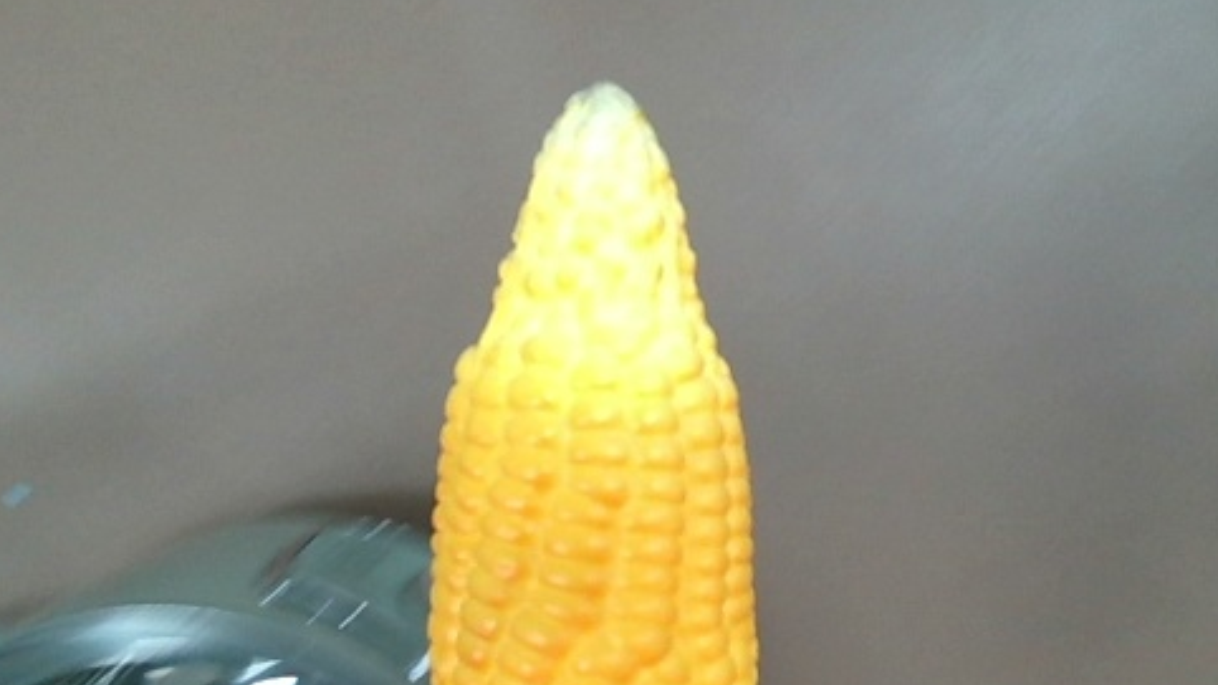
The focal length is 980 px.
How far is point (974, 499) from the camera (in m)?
0.40
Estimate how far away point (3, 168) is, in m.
0.40
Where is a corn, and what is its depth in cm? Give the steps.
Position in the image: (595, 592)
Edge pixels: (435, 562), (749, 562)
Size in pixels = 749 − 435 = 314 px
Real size ≈ 3.9 cm
Distance from the camera = focal length × real size ÷ size in pixels = 980 × 3.9 ÷ 314 = 12.2 cm
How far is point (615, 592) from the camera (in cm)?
11.5
